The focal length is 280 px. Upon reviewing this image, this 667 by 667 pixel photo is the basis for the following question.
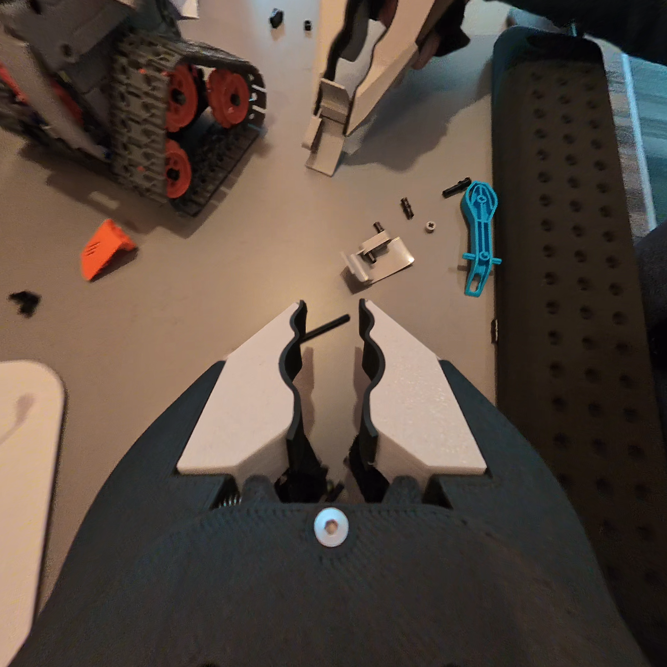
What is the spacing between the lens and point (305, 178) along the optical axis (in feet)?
0.751

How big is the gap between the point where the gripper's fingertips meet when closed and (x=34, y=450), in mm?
199

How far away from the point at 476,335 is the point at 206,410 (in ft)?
0.620

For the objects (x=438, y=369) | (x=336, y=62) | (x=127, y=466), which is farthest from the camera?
(x=336, y=62)

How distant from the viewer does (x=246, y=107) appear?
0.225 metres

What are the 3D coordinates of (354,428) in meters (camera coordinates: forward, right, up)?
(0.184, 0.014, -0.062)

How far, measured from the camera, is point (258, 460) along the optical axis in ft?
0.214

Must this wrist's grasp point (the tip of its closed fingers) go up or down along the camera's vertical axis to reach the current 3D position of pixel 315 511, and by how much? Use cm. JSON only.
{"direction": "down", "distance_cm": 4.8}

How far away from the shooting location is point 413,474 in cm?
6.3

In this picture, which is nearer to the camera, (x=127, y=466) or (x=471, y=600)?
(x=471, y=600)

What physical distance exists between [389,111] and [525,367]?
243 mm

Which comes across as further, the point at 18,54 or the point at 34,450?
the point at 34,450

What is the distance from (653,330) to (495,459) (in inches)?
8.75

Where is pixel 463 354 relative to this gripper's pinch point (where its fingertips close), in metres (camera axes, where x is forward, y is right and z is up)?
(0.048, 0.093, -0.030)

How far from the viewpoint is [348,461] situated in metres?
0.178

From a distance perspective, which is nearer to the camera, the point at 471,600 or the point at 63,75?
the point at 471,600

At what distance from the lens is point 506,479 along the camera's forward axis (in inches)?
2.37

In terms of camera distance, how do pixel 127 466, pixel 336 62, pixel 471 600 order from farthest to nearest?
pixel 336 62, pixel 127 466, pixel 471 600

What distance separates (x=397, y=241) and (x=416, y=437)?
0.176 meters

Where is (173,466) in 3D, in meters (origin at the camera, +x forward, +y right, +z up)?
(0.063, -0.036, -0.030)

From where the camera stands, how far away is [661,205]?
156.4 centimetres

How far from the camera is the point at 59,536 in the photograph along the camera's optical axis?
0.526 ft

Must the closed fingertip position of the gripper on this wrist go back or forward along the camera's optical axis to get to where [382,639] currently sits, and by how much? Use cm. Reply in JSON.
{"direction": "back", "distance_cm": 11.4}

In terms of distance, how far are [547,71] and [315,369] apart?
0.325m

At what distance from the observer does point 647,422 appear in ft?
0.568

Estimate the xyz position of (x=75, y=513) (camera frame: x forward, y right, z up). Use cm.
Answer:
(16.4, -15.1, -10.5)

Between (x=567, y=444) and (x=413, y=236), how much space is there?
171 mm
